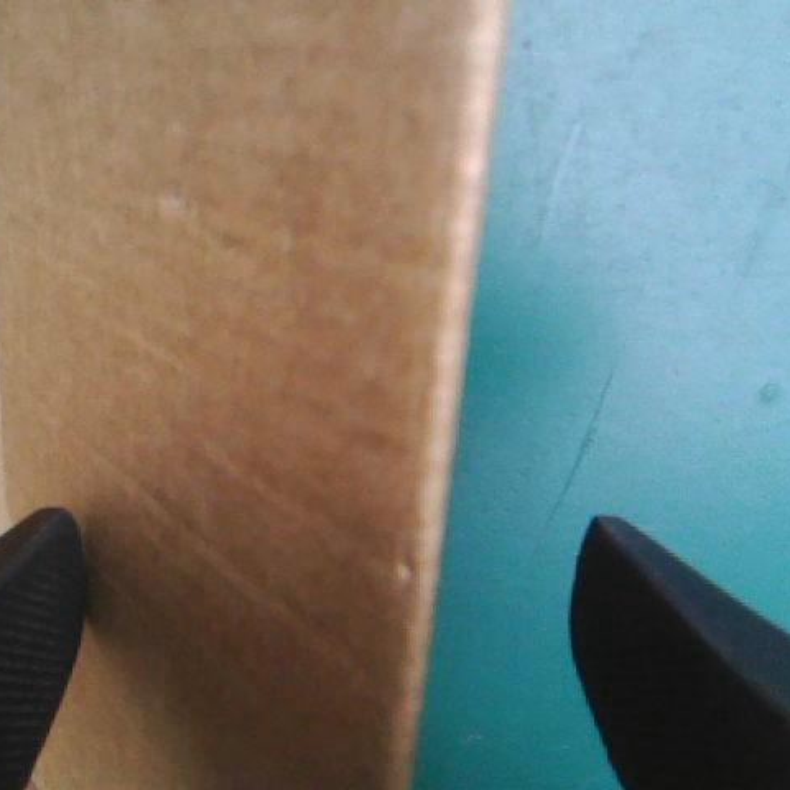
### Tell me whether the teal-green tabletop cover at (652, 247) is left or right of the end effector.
Right!

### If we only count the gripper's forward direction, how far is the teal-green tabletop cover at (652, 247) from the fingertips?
0.057 m more.

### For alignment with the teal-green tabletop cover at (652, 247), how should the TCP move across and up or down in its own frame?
Move 0.064 m to the right and 0.036 m up.

